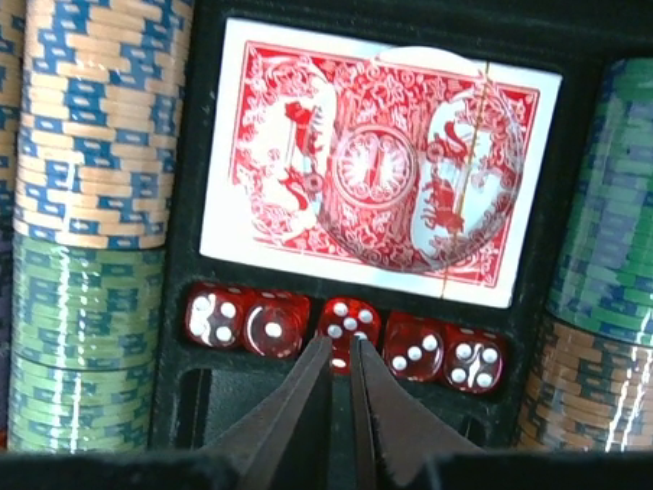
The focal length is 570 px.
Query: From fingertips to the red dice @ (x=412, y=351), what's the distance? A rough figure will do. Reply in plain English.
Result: Straight-line range from the fingertips to the red dice @ (x=412, y=351): 3 centimetres.
